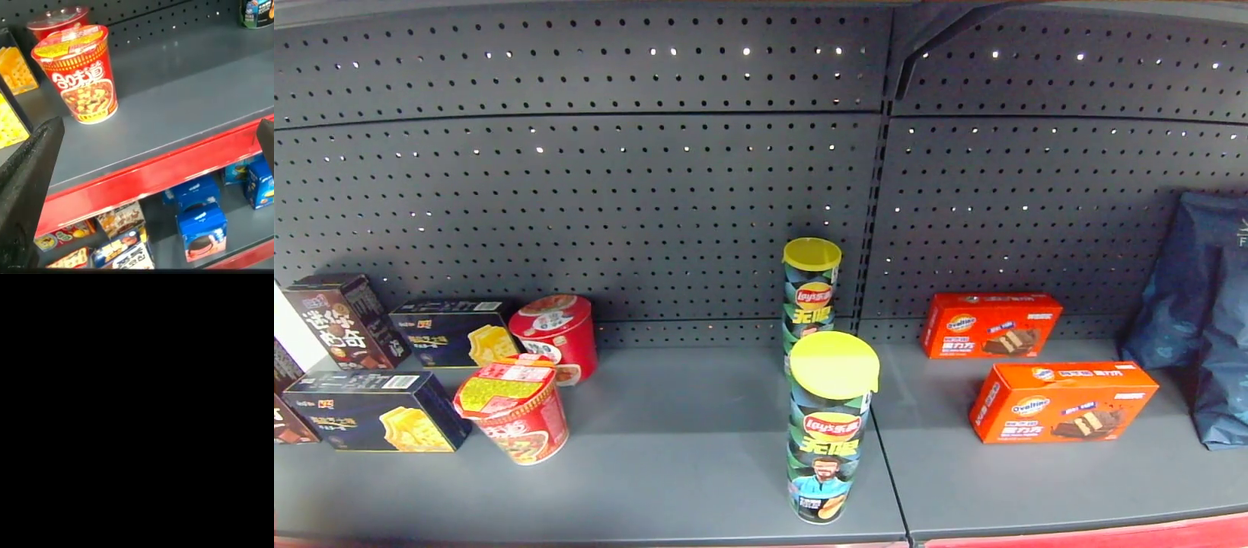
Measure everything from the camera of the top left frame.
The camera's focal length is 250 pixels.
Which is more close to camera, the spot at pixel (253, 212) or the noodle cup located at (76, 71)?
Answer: The noodle cup located at (76, 71) is in front.
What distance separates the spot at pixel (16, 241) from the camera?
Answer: Close to 8 centimetres.
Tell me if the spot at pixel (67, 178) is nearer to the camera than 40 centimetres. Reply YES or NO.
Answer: YES
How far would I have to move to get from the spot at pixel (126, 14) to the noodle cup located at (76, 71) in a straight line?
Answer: Close to 24 centimetres.
